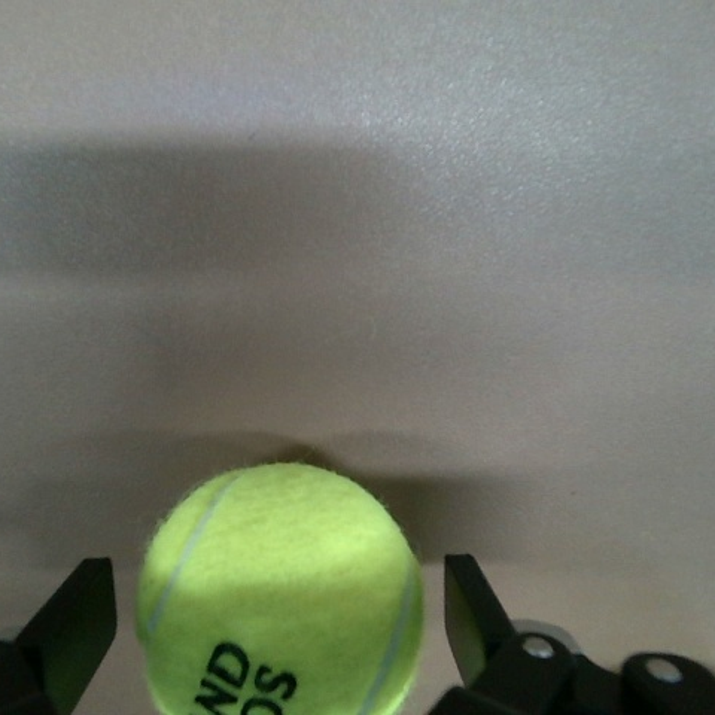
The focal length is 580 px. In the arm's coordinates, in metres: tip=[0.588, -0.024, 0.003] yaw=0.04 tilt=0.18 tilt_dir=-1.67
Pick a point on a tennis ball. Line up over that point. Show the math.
Tennis ball: at (280, 589)
Going straight down, the gripper lands at: (281, 557)
Error right in the image ≈ 0.005 m
Error up in the image ≈ 0.029 m (measured in the arm's xy plane; from this camera angle, the point appears below the landing spot)
Image right, in the arm's axes = (cos(yaw), sin(yaw)) = (cos(0.04), sin(0.04)) = (0.999, 0.040)
Image up, in the arm's axes = (-sin(yaw), cos(yaw)) = (-0.040, 0.999)
Move = error right * image right + error up * image up = 0.005 * (0.999, 0.040) + 0.029 * (-0.040, 0.999) = (0.004, 0.029) m
Goal = tip + move = (0.588, -0.024) + (0.004, 0.029) = (0.592, 0.005) m
Length of the move = sqrt(0.004^2 + 0.029^2) = 0.029 m
Lined up to begin with (within 0.02 m)? 0.029 >= 0.02, so no
